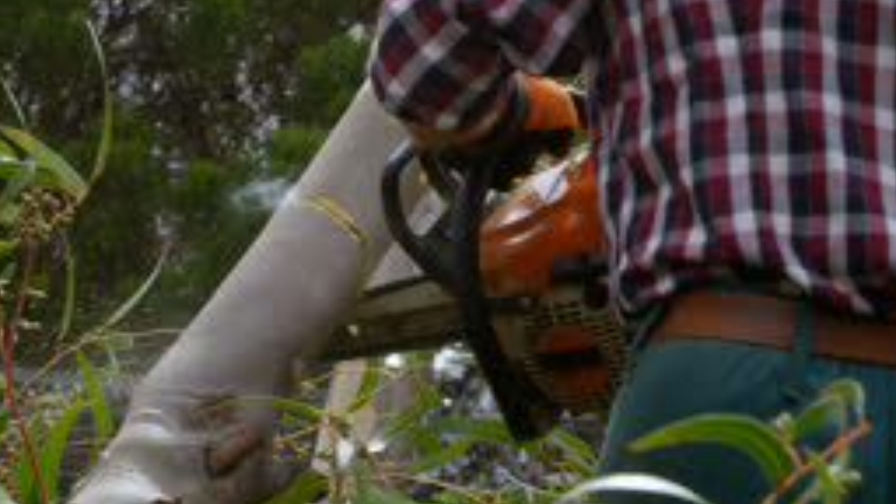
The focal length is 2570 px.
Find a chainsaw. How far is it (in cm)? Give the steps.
Pixel: (502, 288)
Edges: (383, 173), (614, 393)
Size in the image = √((614 - 383)² + (393 - 173)²) = 319 px
Real size ≈ 27.6 cm
Distance from the camera = focal length · real size / size in the image = 2570 · 27.6 / 319 = 222.4 cm
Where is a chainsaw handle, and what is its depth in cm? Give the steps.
Pixel: (463, 281)
Edges: (407, 145), (533, 439)
Size in the image = √((533 - 407)² + (439 - 145)²) = 320 px
Real size ≈ 27.9 cm
Distance from the camera = focal length · real size / size in the image = 2570 · 27.9 / 320 = 224.1 cm
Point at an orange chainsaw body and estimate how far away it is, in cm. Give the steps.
Pixel: (526, 274)
Edges: (537, 173), (579, 411)
Size in the image = √((579 - 537)² + (411 - 173)²) = 242 px
Real size ≈ 20.8 cm
Distance from the camera = focal length · real size / size in the image = 2570 · 20.8 / 242 = 220.9 cm
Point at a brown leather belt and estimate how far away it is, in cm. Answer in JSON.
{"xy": [855, 334], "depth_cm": 192.3}
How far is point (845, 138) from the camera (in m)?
1.927
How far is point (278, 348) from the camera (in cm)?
238.1
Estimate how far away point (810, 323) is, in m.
1.915
